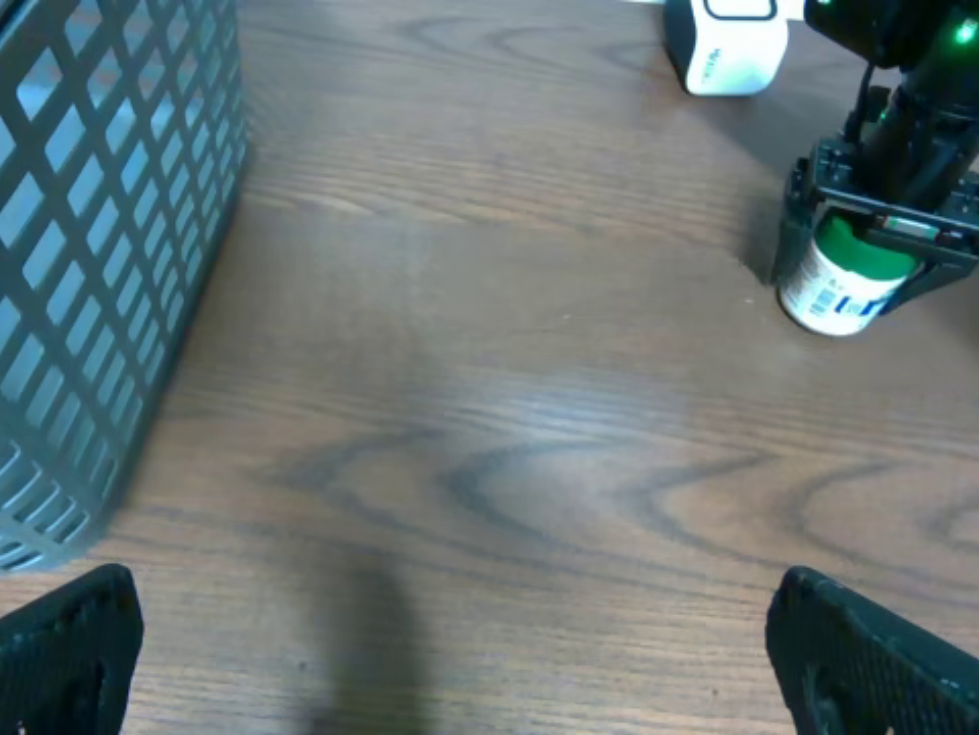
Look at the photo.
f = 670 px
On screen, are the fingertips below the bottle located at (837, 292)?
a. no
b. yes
b
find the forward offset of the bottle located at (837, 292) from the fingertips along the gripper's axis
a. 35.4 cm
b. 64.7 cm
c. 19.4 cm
a
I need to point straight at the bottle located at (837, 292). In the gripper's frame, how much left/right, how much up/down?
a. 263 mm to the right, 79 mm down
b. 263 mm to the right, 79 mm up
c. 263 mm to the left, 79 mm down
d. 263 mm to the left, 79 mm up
a
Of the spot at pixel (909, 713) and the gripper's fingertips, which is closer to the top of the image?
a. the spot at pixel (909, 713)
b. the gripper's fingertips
b
